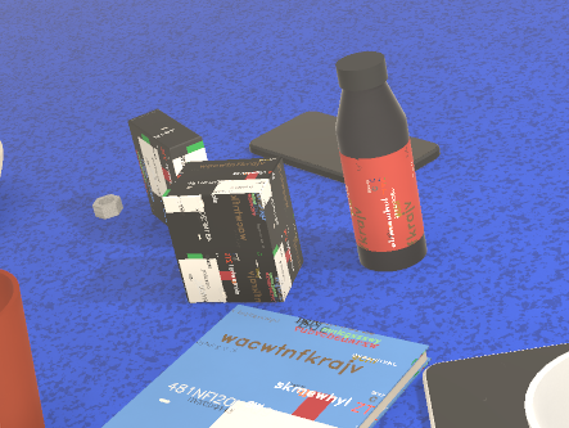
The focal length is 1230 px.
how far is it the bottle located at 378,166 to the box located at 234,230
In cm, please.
9.6 centimeters

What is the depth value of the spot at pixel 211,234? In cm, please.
76.4 centimeters

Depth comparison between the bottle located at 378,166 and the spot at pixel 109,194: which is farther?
the spot at pixel 109,194

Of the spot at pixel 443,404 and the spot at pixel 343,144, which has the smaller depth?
the spot at pixel 443,404

